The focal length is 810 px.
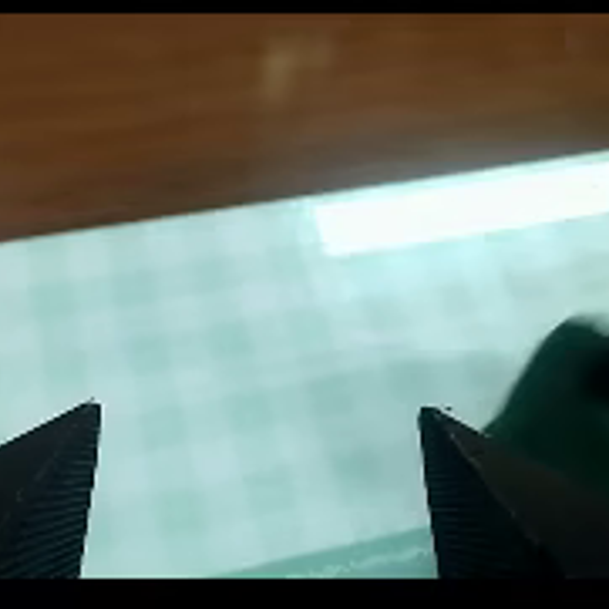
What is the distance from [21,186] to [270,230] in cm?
26.4

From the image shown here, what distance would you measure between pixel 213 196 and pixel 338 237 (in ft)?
0.450

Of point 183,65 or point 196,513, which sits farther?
point 183,65

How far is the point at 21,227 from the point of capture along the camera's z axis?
0.804m

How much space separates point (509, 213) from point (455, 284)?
11.6 centimetres

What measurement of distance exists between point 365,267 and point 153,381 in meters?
0.242

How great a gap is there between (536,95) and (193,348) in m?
0.525

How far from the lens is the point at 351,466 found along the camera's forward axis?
0.707 meters

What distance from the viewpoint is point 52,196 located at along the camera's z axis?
0.828 metres

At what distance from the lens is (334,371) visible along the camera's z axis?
753 millimetres

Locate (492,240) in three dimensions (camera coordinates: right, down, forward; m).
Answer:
(0.196, -0.067, 0.852)

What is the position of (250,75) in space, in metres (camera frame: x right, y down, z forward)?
(-0.063, -0.268, 0.946)

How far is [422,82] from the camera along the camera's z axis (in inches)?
38.04

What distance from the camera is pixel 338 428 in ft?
2.374

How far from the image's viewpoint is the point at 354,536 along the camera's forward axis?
2.210 ft

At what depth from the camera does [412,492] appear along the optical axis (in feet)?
2.292

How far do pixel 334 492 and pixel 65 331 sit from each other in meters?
0.288

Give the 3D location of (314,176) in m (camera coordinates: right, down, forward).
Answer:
(0.011, -0.138, 0.873)

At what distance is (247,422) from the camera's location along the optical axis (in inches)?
28.24
